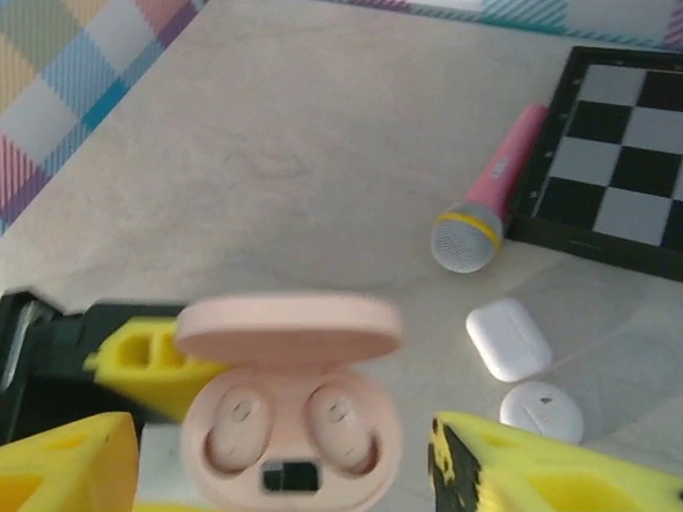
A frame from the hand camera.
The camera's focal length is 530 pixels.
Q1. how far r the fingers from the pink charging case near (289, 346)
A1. 4.2 cm

